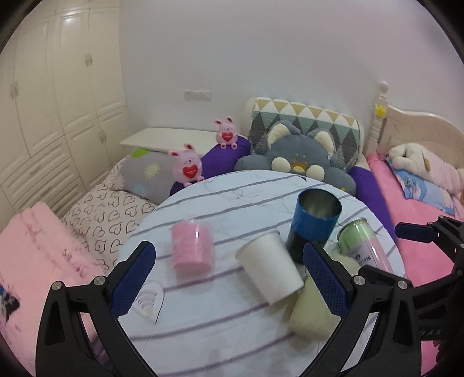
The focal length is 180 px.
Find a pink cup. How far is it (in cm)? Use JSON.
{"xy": [192, 240], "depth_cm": 23.6}
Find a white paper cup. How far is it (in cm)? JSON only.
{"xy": [264, 258], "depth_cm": 20.7}
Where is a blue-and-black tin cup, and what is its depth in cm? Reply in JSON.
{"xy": [318, 210], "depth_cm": 23.3}
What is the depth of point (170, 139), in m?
1.295
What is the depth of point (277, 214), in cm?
34.6
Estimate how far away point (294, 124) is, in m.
0.895
